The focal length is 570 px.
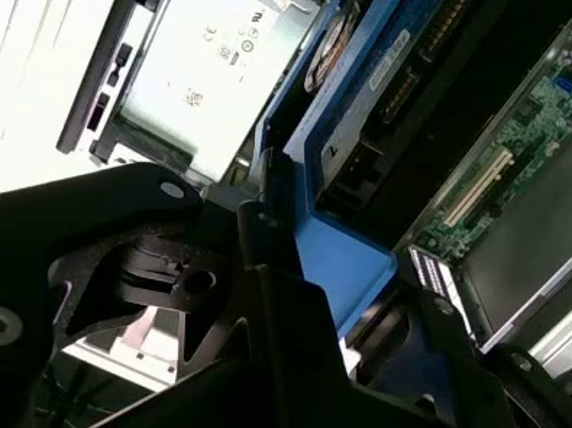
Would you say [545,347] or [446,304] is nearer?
[446,304]

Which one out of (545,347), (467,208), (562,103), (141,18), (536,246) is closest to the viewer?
(141,18)

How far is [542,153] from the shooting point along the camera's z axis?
1.677ft

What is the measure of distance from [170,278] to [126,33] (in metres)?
0.262

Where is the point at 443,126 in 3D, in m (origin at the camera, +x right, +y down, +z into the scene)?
(0.035, -0.019, 0.126)

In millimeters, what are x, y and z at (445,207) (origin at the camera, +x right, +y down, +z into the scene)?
(149, -6, 535)

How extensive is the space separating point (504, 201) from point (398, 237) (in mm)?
435

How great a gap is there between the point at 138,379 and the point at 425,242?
0.381 meters

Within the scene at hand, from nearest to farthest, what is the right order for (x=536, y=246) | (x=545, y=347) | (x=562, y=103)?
1. (x=536, y=246)
2. (x=562, y=103)
3. (x=545, y=347)

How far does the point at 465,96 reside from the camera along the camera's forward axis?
0.123 meters

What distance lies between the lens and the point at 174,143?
37.3cm

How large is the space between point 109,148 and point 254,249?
0.929ft

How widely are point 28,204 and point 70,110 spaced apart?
0.287 meters

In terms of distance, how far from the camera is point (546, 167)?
51.3 centimetres

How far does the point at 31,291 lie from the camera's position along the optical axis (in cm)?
7.4

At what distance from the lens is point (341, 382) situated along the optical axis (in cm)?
8.1

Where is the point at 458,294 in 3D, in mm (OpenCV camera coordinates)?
(159, 75, 523)

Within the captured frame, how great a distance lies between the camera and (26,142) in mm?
551

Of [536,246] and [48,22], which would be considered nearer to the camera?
[536,246]

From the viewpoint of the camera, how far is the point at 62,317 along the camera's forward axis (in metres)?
0.092

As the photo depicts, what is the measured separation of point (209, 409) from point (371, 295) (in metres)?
0.068

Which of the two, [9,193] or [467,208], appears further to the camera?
[467,208]

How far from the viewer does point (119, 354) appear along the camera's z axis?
0.668 meters
